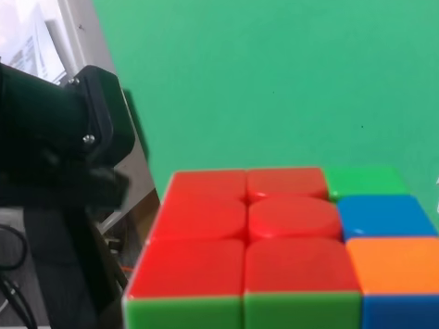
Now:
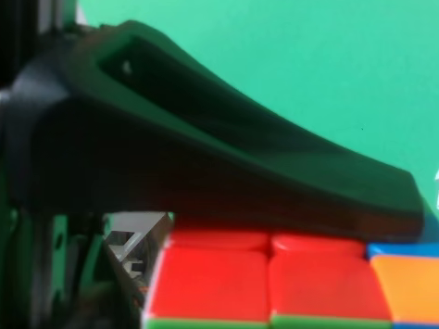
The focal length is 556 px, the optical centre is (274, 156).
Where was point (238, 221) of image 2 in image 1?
moved
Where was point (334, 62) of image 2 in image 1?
[341, 58]
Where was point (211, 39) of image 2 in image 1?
[217, 22]
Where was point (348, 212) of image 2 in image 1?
moved
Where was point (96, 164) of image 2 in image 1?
moved
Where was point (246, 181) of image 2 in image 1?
moved
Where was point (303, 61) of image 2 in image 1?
[309, 54]
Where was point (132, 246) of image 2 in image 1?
[111, 224]
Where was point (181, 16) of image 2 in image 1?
out of view
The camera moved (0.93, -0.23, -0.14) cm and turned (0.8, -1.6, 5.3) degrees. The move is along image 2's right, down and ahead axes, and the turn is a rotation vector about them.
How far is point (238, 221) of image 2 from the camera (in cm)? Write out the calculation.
Same point in image 1: it moved, so can't triangulate
Estimated depth ≈ 10.8 cm
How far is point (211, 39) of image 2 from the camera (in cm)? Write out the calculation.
Same point in image 1: (217, 22)
Lens distortion: small
Without the rotation = (217, 22) rotated by (-0.8, 1.6, -5.3) degrees = (221, 36)
Disparity in x = 221 − 211 = 10 px
Pixels from centre = 221 − 274 = -53 px
Depth = (focal length × move right − pixels from centre × move ahead) ÷ disparity = (556 × 0.93 − (-53) × (-0.14)) ÷ 10 = (517.08 − 7.42) ÷ 10 = 509.66 ÷ 10 = 51.0 cm
